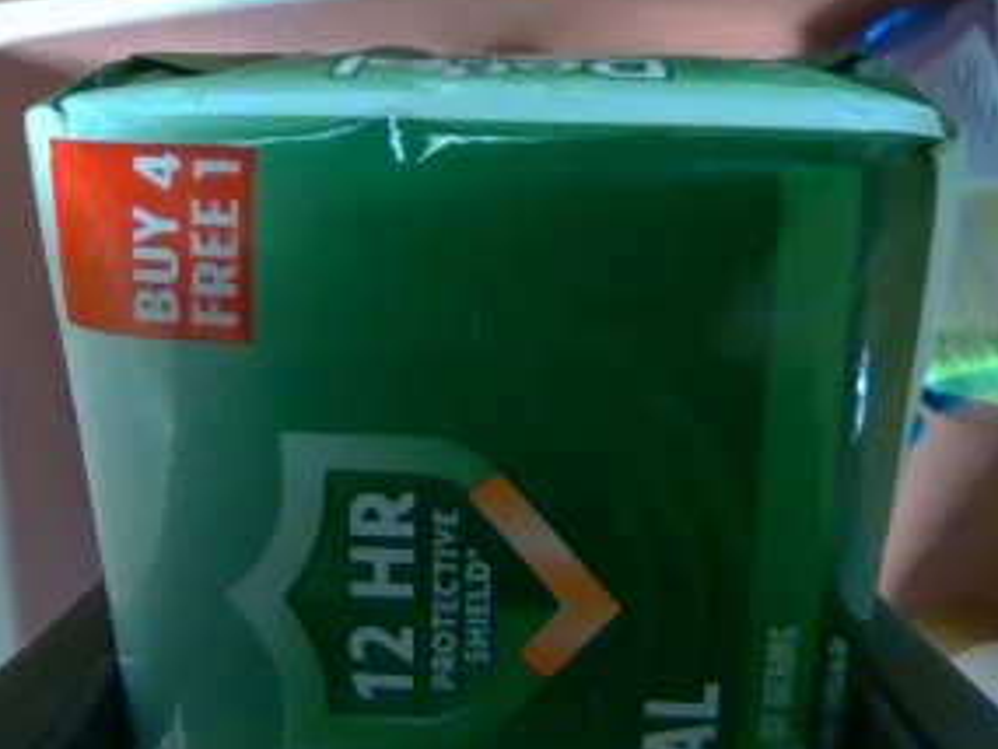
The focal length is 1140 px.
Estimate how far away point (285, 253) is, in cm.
6.3
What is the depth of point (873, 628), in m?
0.073
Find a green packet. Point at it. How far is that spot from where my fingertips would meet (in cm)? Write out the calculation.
Where the fingertips would meet: pixel (483, 653), depth ≈ 9.5 cm
Green packet: pixel (491, 299), depth ≈ 6.3 cm
Ahead = object depth − fingertip depth = 6.3 − 9.5 = -3.2 cm
Right of the fingertips ≈ 0.1 cm
Down from the fingertips ≈ -3.1 cm
Distance = √(ahead² + right² + down²) = √((-3.2)² + 0.1² + (-3.1)²) = 4.5 cm
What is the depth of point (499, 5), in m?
0.158
